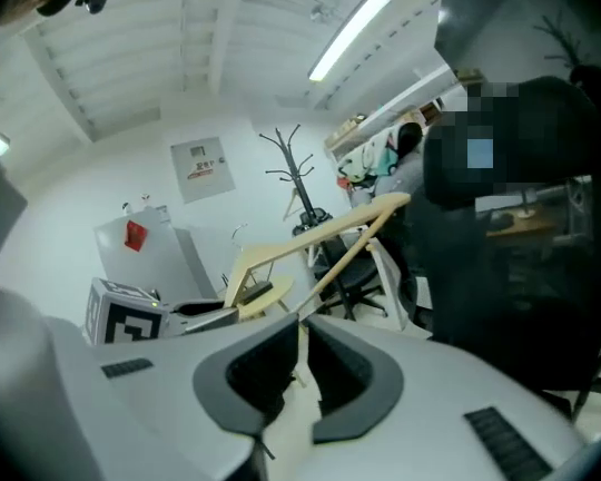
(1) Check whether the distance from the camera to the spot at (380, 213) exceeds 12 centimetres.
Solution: yes
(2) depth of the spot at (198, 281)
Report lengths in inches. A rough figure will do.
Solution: Maybe 57 inches.
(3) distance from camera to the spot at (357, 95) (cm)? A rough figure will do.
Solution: I'd estimate 197 centimetres.
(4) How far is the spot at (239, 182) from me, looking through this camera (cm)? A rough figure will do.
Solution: The spot at (239, 182) sits about 151 centimetres away.
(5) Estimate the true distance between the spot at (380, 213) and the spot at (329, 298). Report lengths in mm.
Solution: They're about 1867 millimetres apart.
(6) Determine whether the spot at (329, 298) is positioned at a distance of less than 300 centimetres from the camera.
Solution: yes
